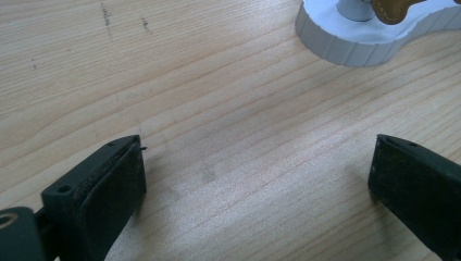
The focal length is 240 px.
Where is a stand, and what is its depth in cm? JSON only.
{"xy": [359, 37], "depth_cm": 11.2}
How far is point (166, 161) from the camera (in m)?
0.099
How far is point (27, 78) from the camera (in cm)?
11.9
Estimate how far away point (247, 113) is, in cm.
10.9
